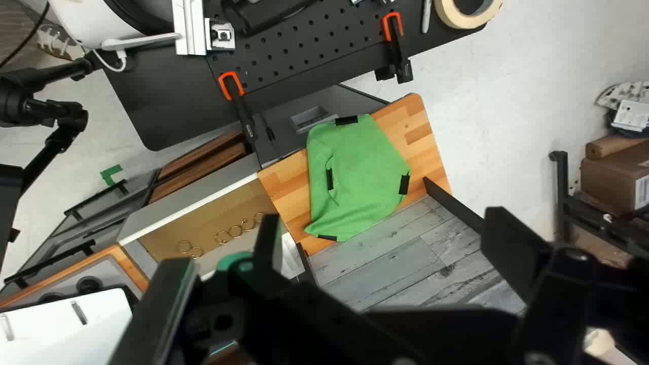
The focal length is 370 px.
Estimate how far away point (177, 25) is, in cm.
50.4
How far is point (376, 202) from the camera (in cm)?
86.0
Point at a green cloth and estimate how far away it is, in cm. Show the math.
Location: (350, 148)
Edge pixels: (356, 233), (358, 116)
Size in pixels = √((358 - 356)² + (233 - 116)²) = 117 px
True size ≈ 27.1 cm
Distance from the camera = focal length · true size / size in pixels = 370 · 27.1 / 117 = 85.7 cm
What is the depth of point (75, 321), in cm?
78.0
